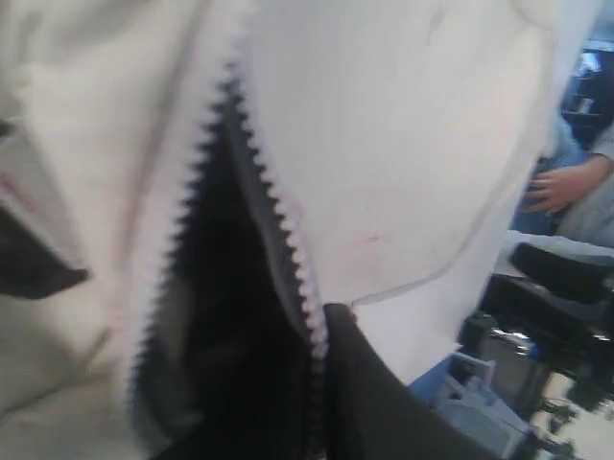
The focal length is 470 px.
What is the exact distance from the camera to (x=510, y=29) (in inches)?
12.37

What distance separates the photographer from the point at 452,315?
2.188 ft

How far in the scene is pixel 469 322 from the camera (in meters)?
0.757

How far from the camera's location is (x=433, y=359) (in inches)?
26.53

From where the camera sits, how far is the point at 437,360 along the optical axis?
703mm

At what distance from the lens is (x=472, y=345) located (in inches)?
30.06

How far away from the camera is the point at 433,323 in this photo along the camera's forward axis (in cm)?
60.0

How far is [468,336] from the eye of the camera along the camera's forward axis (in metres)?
0.764
